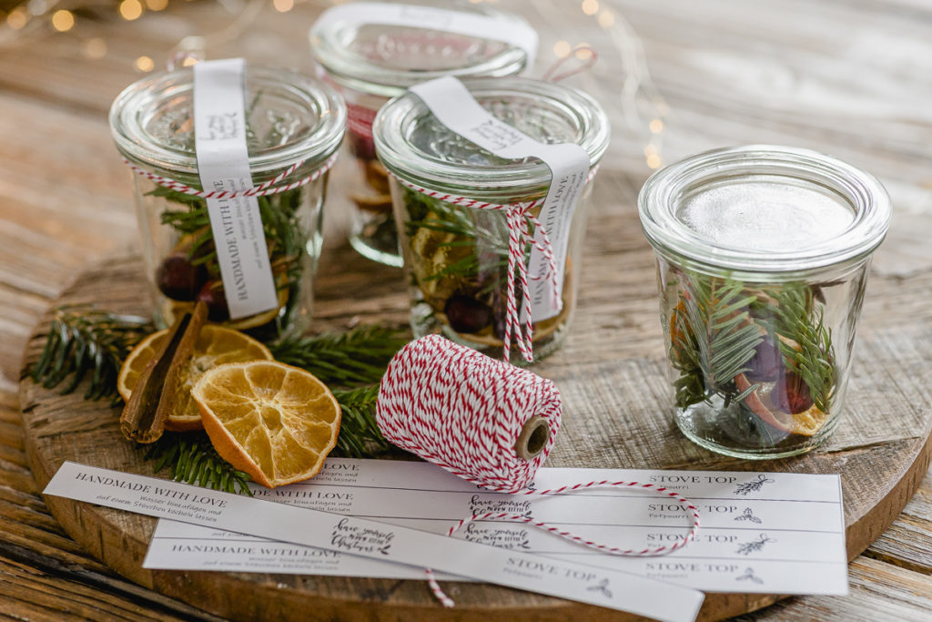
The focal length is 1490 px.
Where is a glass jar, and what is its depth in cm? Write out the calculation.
Pixel: (762, 290)
Edge pixels: (753, 456), (767, 146)
Size in pixels = √((767 - 753)² + (456 - 146)²) = 310 px
True size ≈ 10.6 cm
Depth = focal length · true size / size in pixels = 1490 · 10.6 / 310 = 50.9 cm
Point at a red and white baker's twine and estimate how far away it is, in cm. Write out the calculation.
Pixel: (481, 430)
Edge pixels: (390, 362), (666, 553)
Size in pixels = √((666 - 390)² + (553 - 362)²) = 336 px
True size ≈ 11.3 cm
Depth = focal length · true size / size in pixels = 1490 · 11.3 / 336 = 50.1 cm
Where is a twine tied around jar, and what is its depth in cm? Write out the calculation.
Pixel: (240, 193)
Edge pixels: (126, 165), (332, 167)
Size in pixels = √((332 - 126)² + (167 - 165)²) = 206 px
True size ≈ 7.5 cm
Depth = focal length · true size / size in pixels = 1490 · 7.5 / 206 = 54.2 cm
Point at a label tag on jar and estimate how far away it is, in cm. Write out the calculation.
Pixel: (231, 178)
Edge pixels: (210, 61), (251, 314)
Size in pixels = √((251 - 210)² + (314 - 61)²) = 256 px
True size ≈ 9.6 cm
Depth = focal length · true size / size in pixels = 1490 · 9.6 / 256 = 55.9 cm
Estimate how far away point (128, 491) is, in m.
0.510
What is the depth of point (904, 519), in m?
0.520
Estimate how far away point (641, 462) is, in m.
0.525
